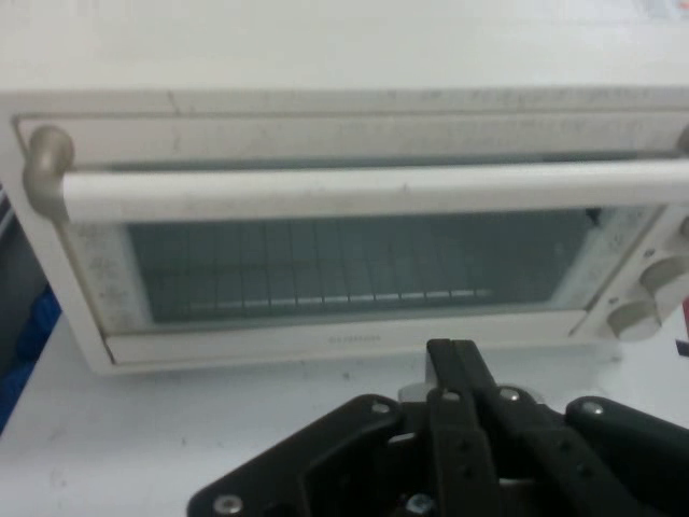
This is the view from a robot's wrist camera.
Check whether the distance from the camera to the cream toaster oven at (345,129) exceeds 15 cm. (Y/N)
Y
I'm checking: the spot at pixel (167,50) further than 43 cm from the camera? (Y/N)
N
Report the depth value at the spot at pixel (543,77).
35.2 cm
Need depth of the spot at pixel (20,284) from the camera.
81.6 cm
nearer the camera? the spot at pixel (118,43) or the spot at pixel (158,369)
the spot at pixel (118,43)
How distant is the spot at pixel (70,371) from the spot at pixel (543,77)?
45.3 cm
Q: distance between the spot at pixel (20,284) and the cream toaster oven at (345,129)?
62.2 cm
Need depth of the spot at pixel (197,355) from the camera.
53.2 cm
